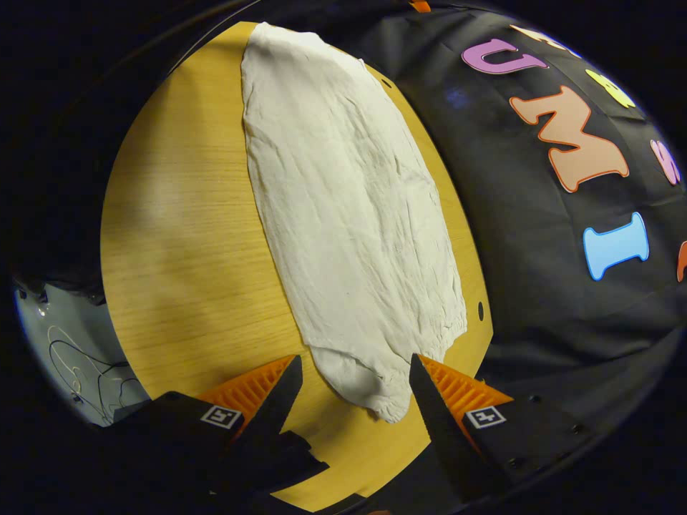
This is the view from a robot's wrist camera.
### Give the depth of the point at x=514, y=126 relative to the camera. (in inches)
17.9 inches

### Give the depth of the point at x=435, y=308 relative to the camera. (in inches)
11.0 inches

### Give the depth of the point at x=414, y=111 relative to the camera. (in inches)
27.2 inches

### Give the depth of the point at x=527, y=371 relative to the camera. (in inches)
21.9 inches

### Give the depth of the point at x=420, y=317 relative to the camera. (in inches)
9.9 inches

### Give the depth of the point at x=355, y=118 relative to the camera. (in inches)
10.4 inches

